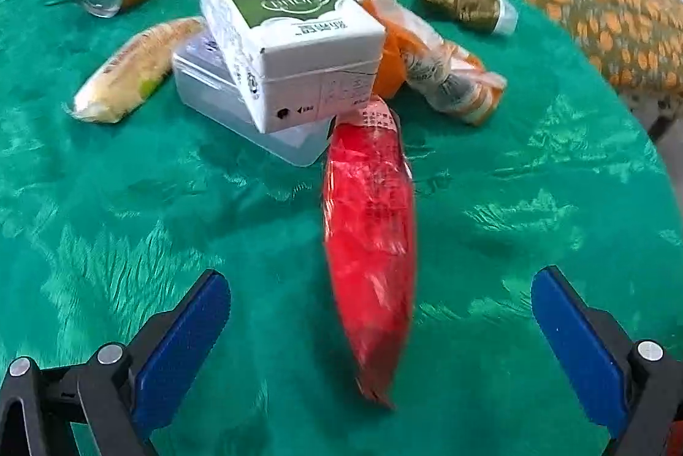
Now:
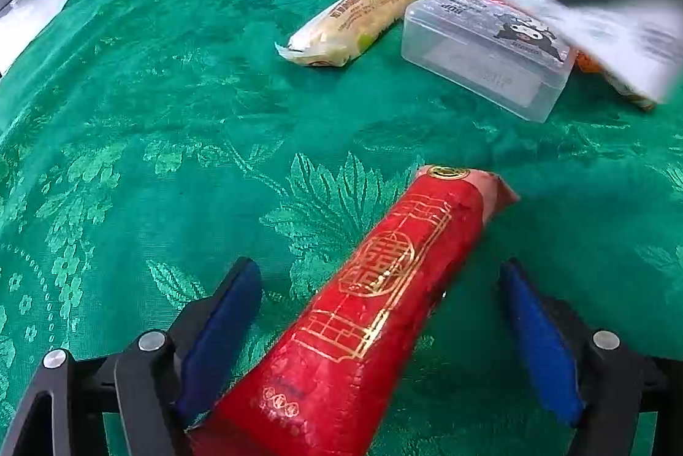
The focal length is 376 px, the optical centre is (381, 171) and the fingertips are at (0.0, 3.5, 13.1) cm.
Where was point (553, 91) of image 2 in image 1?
[318, 129]
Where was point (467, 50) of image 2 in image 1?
[222, 95]
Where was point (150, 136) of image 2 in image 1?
out of view
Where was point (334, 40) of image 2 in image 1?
[102, 100]
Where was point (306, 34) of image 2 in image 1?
[85, 93]
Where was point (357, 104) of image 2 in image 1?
[123, 164]
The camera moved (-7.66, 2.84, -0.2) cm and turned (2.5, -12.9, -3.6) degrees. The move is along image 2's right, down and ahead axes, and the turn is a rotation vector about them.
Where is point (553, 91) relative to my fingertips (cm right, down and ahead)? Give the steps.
Same point in image 1: (318, 129)
Lens distortion: too large to triangulate
Depth by eye ≈ 16.8 cm
Right of the camera ≈ 8.5 cm
Down from the camera ≈ -4.0 cm
Offset = (right, down, depth) − fingertips = (8.5, -4.0, 16.8) − (0.0, 3.5, 13.1) = (8.5, -7.5, 3.7) cm
Would closing now pinch that exact spot? no
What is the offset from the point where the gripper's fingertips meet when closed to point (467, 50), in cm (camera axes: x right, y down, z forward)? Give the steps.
Same point in image 1: (222, 95)
Lens distortion: too large to triangulate
Depth by eye ≈ 18.0 cm
Right of the camera ≈ 4.4 cm
Down from the camera ≈ -6.1 cm
Offset = (right, down, depth) − fingertips = (4.4, -6.1, 18.0) − (0.0, 3.5, 13.1) = (4.4, -9.6, 4.9) cm
Would closing now pinch that exact spot? no
